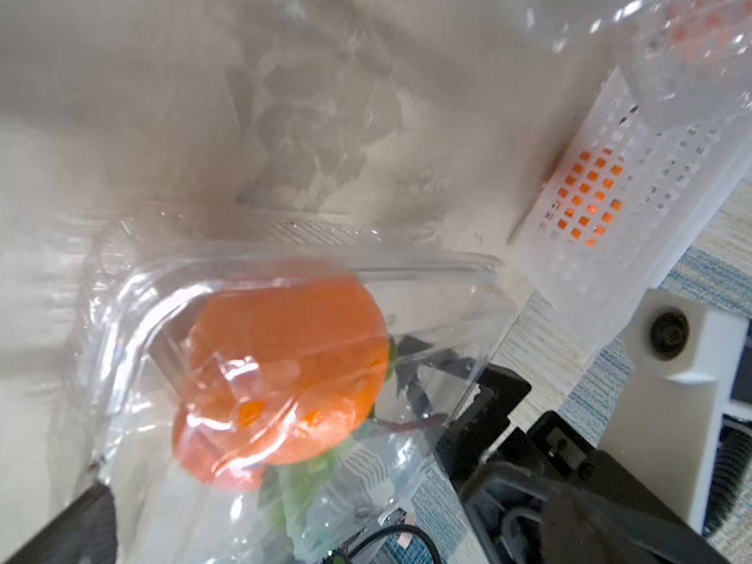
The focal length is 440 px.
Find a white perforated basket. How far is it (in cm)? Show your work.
Location: (636, 187)
Edge pixels: (565, 154), (687, 246)
Apparent size = sqrt((687 - 565)^2 + (246 - 154)^2) = 153 px
Actual size ≈ 11.0 cm
Distance = focal length * actual size / apparent size = 440 * 11.0 / 153 = 31.6 cm
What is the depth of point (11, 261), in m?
0.123
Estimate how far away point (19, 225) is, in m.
0.119
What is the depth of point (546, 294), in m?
0.371
